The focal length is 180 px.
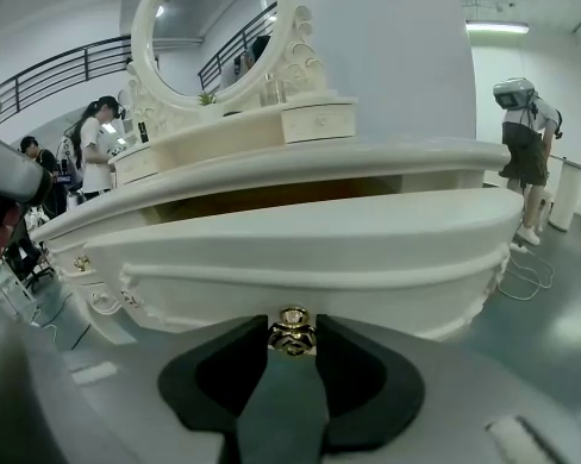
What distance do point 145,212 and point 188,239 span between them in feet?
0.562

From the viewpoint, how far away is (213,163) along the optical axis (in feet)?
0.501

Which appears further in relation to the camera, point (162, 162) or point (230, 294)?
point (162, 162)

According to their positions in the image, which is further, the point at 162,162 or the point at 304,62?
the point at 162,162

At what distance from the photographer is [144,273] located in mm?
112

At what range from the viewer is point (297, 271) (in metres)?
0.096

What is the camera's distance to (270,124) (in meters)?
0.412

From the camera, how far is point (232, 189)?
16.2cm

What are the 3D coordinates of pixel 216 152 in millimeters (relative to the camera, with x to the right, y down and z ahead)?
(-221, -234, 484)

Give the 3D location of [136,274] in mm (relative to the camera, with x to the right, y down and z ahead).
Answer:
(-121, 34, 115)

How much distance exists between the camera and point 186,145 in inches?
17.76

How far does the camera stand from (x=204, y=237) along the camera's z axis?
0.096 m

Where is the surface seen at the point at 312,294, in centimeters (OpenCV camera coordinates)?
(1.2, 3.6, 9.9)

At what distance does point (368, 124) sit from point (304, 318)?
2.209ft

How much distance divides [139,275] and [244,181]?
117mm

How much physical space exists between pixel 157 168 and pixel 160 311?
0.496m

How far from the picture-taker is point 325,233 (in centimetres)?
8.4

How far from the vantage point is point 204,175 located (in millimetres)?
154

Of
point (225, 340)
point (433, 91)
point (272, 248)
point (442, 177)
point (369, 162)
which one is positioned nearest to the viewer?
point (225, 340)

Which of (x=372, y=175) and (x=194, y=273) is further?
(x=372, y=175)

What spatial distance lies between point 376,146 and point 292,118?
319mm

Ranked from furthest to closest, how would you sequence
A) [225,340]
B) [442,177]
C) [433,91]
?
[433,91] → [442,177] → [225,340]

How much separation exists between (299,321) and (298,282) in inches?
1.05
